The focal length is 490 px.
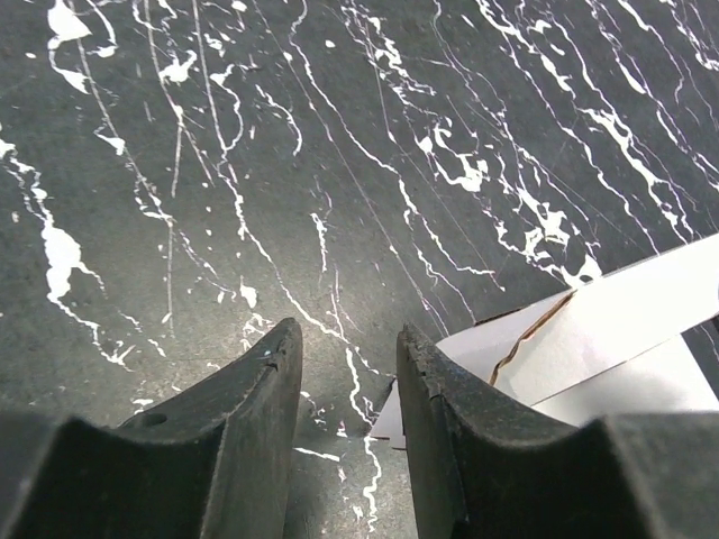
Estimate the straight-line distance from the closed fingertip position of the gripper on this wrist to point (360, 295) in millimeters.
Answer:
61

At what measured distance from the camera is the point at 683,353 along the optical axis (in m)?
0.264

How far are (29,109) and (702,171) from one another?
39.4cm

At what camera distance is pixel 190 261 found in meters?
0.189

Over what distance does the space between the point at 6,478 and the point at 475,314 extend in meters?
0.210

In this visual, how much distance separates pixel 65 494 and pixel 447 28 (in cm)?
31.4

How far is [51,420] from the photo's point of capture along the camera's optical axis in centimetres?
3.4

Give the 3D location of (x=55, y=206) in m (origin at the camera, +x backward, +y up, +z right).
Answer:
(-0.179, 0.024, -0.113)

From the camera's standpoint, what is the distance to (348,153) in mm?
234

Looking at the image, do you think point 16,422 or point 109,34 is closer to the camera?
point 16,422

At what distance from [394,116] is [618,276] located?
144mm

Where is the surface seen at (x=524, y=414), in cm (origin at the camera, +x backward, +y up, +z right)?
(-7.9, -2.4, 2.7)

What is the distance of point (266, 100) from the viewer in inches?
9.02

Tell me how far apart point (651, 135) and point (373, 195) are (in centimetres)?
22.0

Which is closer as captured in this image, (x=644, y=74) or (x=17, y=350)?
(x=17, y=350)

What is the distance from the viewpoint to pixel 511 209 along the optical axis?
25.8 centimetres

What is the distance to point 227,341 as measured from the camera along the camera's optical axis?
0.601 feet

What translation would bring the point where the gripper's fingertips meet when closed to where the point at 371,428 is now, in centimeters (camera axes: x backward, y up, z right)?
(-4.1, -4.3, 0.8)

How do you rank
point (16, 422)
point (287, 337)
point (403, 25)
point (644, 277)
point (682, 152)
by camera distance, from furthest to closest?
point (682, 152) → point (403, 25) → point (644, 277) → point (287, 337) → point (16, 422)

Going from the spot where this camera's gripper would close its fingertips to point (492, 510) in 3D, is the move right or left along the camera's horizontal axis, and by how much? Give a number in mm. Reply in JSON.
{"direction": "right", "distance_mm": 19}

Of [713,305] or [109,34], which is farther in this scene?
[109,34]

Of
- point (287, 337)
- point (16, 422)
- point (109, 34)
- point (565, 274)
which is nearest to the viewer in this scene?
point (16, 422)

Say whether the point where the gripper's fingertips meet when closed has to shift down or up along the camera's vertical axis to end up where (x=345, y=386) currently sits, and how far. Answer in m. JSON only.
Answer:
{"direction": "down", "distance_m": 0.027}

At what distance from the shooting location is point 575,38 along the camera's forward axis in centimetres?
33.7

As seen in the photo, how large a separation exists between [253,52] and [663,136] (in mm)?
277

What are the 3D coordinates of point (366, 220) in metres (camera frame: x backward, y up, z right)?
(-0.224, 0.022, 0.003)

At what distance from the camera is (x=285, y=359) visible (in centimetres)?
11.9
